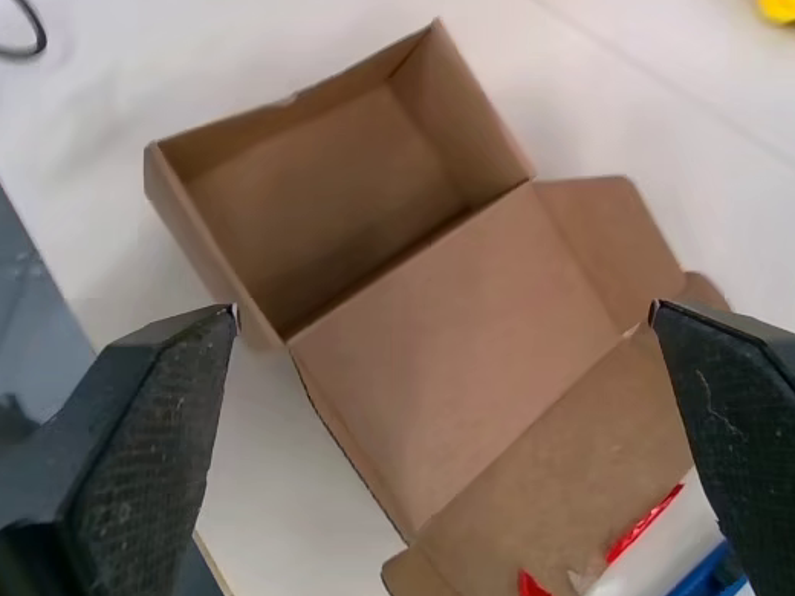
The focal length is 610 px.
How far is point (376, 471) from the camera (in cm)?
22.0
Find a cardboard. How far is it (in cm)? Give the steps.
Location: (456, 303)
Edges: (332, 78), (613, 540)
Span in the image = √((613 - 332)² + (540 - 78)²) = 541 px
Physical span ≈ 23.3 cm
Distance from the camera = focal length × physical span / span in the image = 610 × 23.3 / 541 = 26.3 cm
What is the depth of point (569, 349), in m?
0.267
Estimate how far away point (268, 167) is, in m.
0.282
